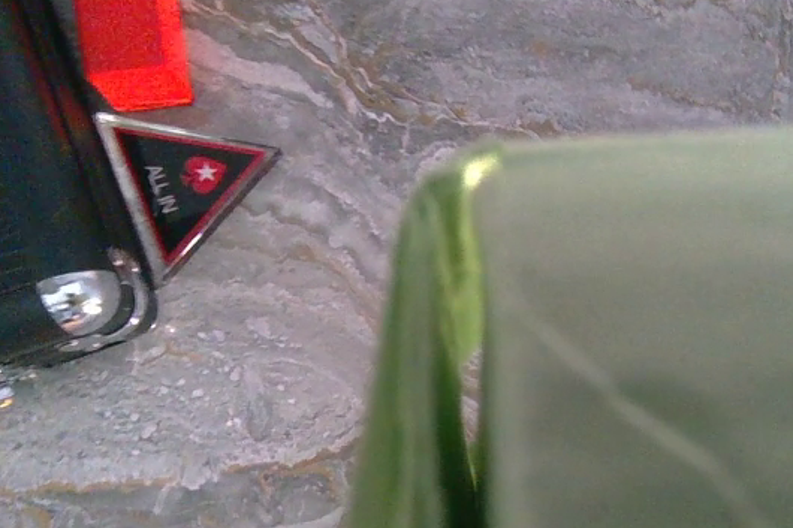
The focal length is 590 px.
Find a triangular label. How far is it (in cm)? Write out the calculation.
Location: (183, 178)
Edge pixels: (159, 278), (189, 131)
Apparent size = sqrt((189 - 159)^2 + (278 - 131)^2) = 150 px
True size ≈ 6.0 cm
Distance from the camera = focal length * true size / apparent size = 590 * 6.0 / 150 = 23.6 cm
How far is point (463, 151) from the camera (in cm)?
25.4
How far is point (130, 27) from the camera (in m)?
0.21
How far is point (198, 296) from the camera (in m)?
0.23
